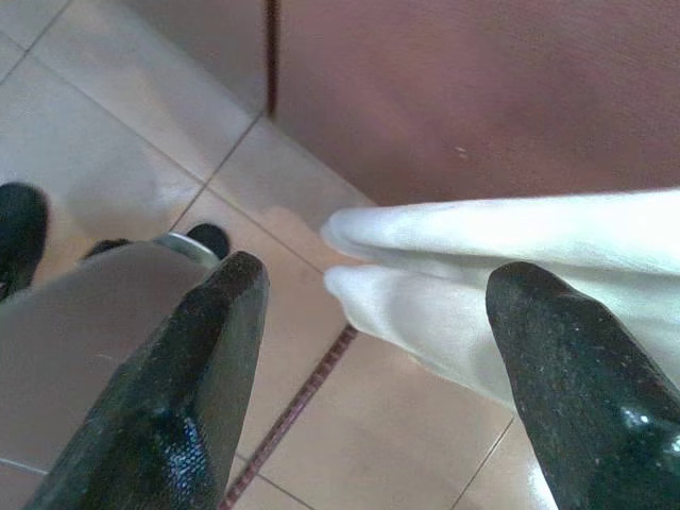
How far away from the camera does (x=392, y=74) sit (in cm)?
27.4

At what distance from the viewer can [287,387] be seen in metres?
0.65

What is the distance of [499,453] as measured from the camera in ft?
2.30

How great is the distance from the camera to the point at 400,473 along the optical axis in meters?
0.67

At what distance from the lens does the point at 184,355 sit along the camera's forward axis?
0.06m

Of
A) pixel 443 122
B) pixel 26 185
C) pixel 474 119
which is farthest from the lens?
pixel 26 185

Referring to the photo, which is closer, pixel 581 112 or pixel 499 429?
pixel 581 112

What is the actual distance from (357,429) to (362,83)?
530 millimetres

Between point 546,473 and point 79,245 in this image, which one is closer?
point 546,473

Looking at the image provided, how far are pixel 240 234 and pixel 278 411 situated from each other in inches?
10.82

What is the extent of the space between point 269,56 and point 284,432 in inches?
20.52

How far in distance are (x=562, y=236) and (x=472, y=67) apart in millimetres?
138

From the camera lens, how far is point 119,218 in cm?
60.6

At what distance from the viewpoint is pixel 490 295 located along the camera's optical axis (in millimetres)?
104

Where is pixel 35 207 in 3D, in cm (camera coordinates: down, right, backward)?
(-6.0, -42.6, -58.7)

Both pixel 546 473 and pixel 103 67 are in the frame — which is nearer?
pixel 546 473

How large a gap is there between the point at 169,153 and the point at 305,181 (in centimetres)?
20.0

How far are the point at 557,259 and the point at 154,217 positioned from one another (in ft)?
1.96

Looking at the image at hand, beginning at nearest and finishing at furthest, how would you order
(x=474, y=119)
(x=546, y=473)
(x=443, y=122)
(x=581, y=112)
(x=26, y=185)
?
(x=546, y=473), (x=581, y=112), (x=474, y=119), (x=443, y=122), (x=26, y=185)

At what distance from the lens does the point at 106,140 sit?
1.972ft

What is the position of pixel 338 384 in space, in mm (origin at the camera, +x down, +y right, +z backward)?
(203, -6, -651)

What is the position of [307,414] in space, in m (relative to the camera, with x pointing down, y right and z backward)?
(0.249, -0.052, -0.647)

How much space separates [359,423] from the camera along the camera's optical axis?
659 millimetres
